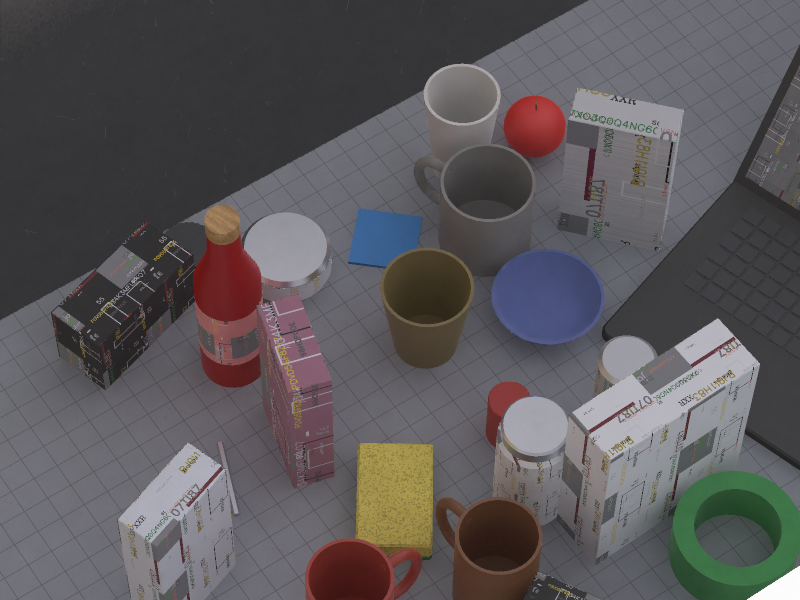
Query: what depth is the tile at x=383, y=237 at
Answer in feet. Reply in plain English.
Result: The distance from the camera to the tile at x=383, y=237 is 8.5 feet.
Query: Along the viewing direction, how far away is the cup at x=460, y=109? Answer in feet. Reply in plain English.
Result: Relative to the camera, the cup at x=460, y=109 sits at a depth of 8.5 feet.
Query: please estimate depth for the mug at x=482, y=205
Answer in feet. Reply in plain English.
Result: The mug at x=482, y=205 sits 8.5 feet from the camera.
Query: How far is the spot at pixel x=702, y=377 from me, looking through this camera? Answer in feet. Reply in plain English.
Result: The spot at pixel x=702, y=377 is at a depth of 7.5 feet.
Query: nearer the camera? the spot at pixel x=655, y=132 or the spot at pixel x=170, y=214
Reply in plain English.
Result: Between the spot at pixel x=170, y=214 and the spot at pixel x=655, y=132, the nearer to the camera turns out to be the spot at pixel x=655, y=132.
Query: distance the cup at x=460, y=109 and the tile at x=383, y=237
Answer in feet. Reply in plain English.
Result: Measured in 3D, the distance from the cup at x=460, y=109 to the tile at x=383, y=237 is 0.5 feet.
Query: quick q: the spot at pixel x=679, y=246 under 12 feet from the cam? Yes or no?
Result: Yes
